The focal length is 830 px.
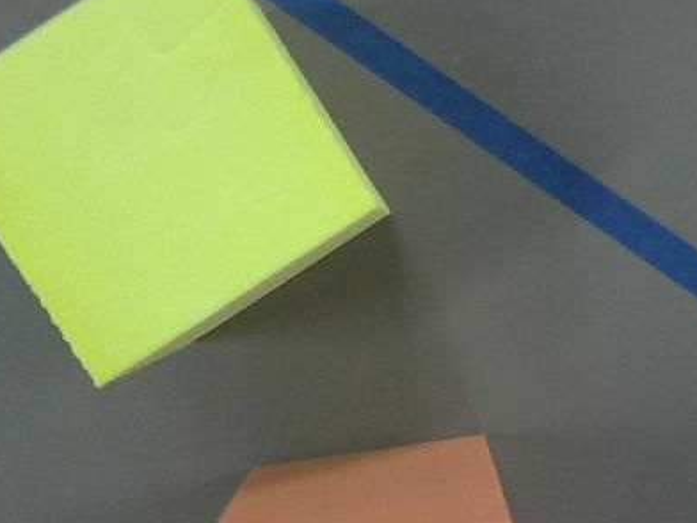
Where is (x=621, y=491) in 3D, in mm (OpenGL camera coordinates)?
(69, -59, -203)

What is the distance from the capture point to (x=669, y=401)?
0.20 meters

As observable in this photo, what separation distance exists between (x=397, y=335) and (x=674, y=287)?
0.07 m

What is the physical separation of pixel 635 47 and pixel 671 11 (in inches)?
0.48

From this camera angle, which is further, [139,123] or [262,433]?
[262,433]

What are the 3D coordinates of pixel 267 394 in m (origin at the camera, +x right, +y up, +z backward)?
(-0.020, -0.034, -0.213)

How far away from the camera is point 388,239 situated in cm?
20.8

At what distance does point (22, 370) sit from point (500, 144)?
0.14 metres

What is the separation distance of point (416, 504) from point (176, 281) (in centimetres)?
6.4

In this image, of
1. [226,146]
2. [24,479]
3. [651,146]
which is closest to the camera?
[226,146]

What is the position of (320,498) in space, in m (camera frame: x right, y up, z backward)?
(-0.006, -0.051, -0.179)

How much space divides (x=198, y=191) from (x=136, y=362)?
0.03m

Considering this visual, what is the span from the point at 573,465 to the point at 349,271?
0.07 meters

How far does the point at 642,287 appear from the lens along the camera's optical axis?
0.20m

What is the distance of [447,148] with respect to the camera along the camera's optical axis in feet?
0.67

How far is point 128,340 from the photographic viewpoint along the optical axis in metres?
0.15

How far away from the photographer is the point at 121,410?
21.8 centimetres

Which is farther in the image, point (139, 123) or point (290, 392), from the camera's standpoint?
point (290, 392)

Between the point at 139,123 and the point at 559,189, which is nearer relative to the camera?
the point at 139,123

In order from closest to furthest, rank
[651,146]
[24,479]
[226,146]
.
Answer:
[226,146], [651,146], [24,479]

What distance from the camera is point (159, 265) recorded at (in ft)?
0.49

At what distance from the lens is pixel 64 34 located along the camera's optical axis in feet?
0.50

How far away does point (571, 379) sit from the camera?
0.669ft
